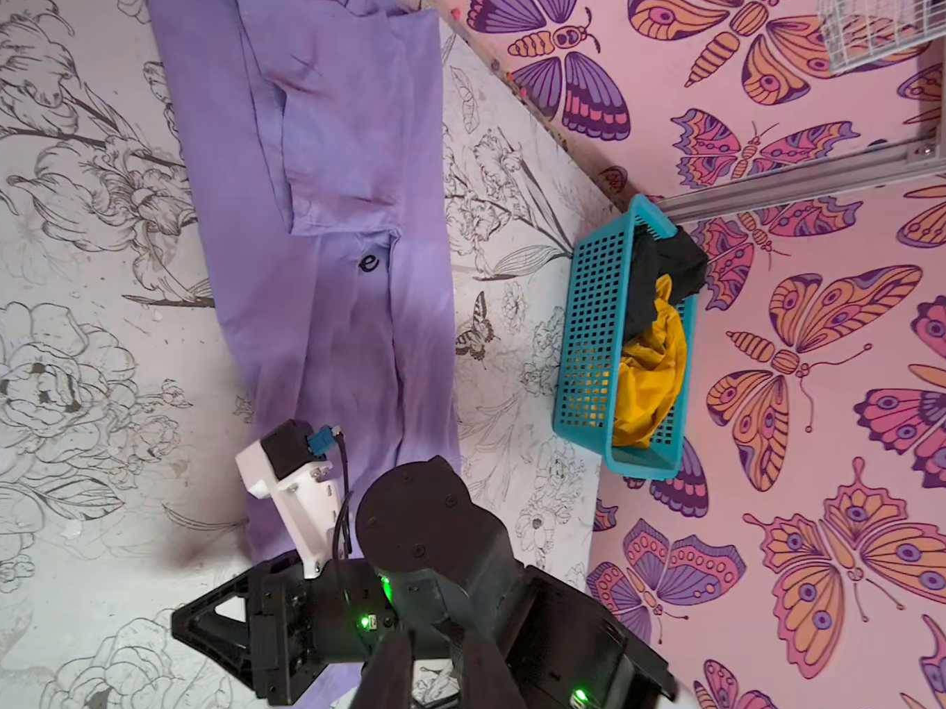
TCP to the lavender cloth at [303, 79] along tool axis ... 40.6 centimeters
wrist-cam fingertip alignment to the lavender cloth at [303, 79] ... 11.7 centimeters left; 13.4 centimeters up
